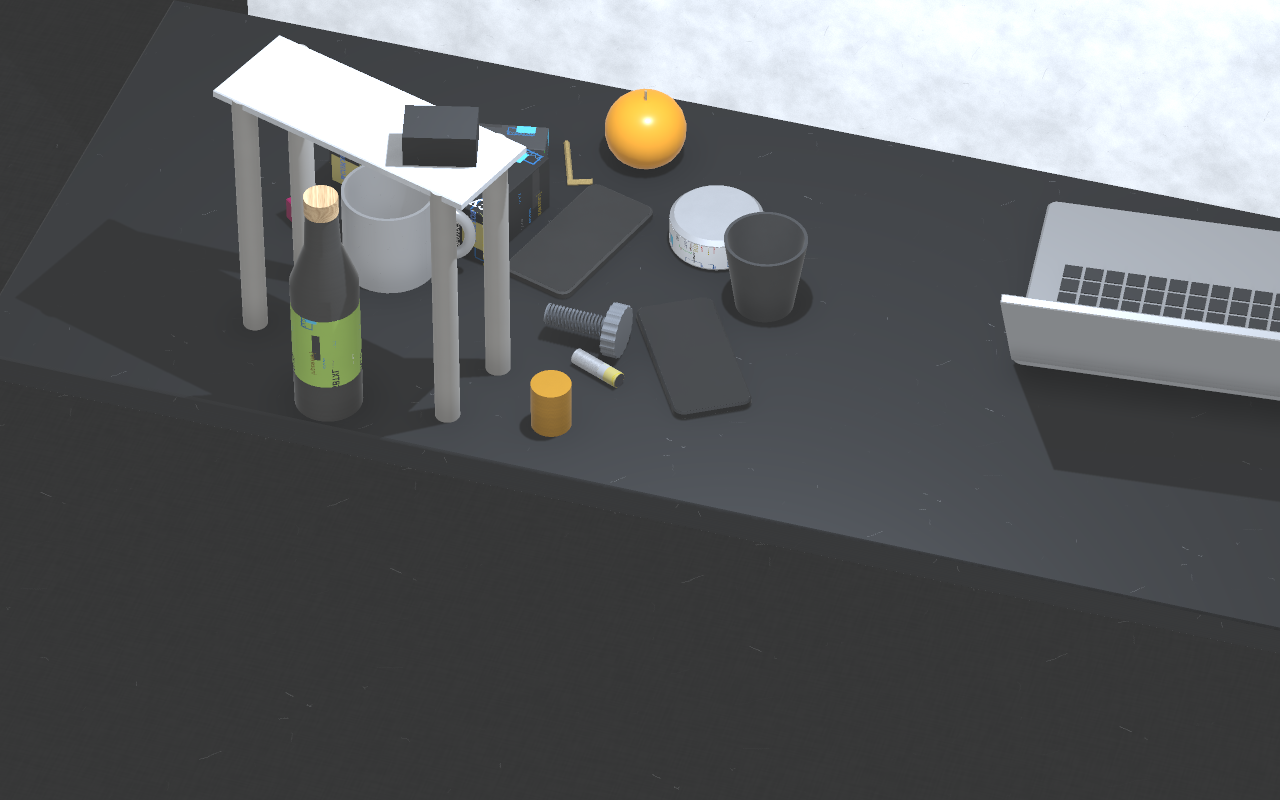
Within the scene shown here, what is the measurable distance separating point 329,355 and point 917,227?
58.7 cm

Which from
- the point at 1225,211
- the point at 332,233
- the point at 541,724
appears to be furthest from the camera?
the point at 541,724

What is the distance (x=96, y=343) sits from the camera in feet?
16.863

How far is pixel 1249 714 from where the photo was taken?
566.9 centimetres

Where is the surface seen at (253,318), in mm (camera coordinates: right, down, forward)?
(-342, -72, 5145)

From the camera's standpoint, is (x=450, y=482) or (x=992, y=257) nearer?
(x=992, y=257)

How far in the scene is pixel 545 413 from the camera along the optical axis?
503.5 cm

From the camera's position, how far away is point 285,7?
5762 mm

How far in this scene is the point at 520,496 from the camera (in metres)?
5.895

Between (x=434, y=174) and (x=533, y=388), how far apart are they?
230 millimetres

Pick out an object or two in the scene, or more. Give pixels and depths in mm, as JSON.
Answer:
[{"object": "bolt", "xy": [596, 325], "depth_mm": 5117}, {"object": "hex key", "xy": [569, 169], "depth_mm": 5314}]

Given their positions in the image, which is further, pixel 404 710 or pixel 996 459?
pixel 404 710

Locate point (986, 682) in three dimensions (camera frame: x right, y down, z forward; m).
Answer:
(0.340, 0.277, 5.700)

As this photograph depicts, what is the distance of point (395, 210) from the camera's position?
5.234 metres

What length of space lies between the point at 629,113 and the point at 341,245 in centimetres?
41.7

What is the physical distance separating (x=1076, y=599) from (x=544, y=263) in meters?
0.610

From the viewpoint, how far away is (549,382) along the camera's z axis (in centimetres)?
503.6

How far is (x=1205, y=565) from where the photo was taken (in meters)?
4.937
